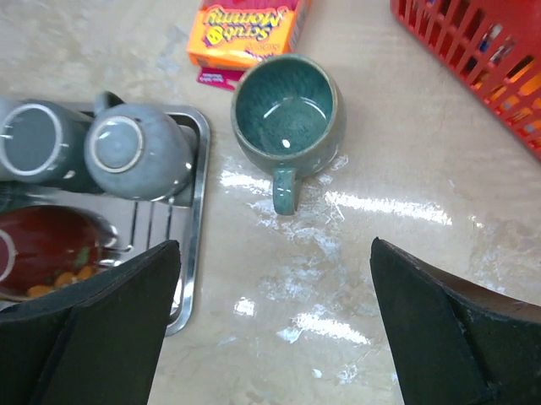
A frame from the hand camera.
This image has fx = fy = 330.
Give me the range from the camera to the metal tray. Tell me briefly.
In camera coordinates, the metal tray has a depth of 389 millimetres.

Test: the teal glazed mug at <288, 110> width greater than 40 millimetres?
yes

